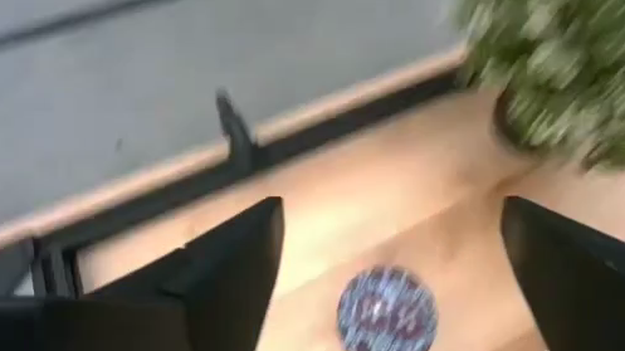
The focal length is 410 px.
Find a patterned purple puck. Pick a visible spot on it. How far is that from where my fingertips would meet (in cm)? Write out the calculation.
Where the fingertips would meet: at (396, 219), depth ~ 11.0 cm
Patterned purple puck: at (387, 311), depth ~ 24.5 cm
Ahead = object depth - fingertip depth = 24.5 - 11.0 = 13.5 cm
Right of the fingertips ~ 0.7 cm
Down from the fingertips ~ 8.0 cm
Straight-line distance = sqrt(ahead**2 + right**2 + down**2) = sqrt(13.5**2 + 0.7**2 + 8.0**2) = 15.7 cm
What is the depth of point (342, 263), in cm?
29.6
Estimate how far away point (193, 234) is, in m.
0.304
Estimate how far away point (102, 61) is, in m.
1.443
